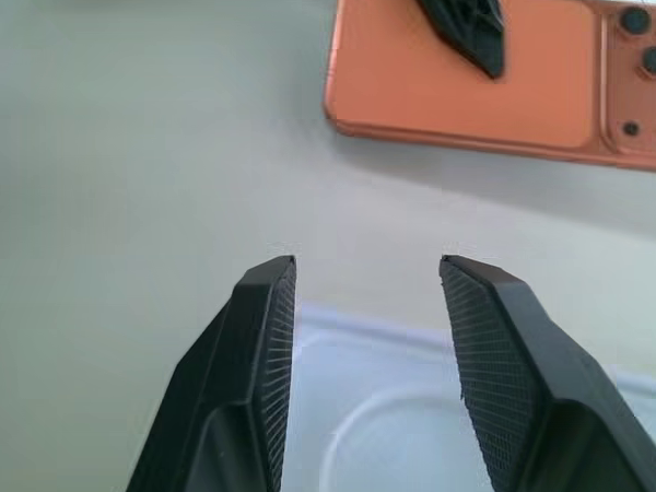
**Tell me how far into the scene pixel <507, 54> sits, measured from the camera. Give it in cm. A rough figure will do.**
19

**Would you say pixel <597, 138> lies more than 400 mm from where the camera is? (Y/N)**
N

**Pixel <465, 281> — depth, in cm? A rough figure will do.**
8

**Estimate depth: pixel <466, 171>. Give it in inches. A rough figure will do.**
8

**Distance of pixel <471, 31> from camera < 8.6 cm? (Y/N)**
N

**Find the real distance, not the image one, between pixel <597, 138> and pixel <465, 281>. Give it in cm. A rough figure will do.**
15

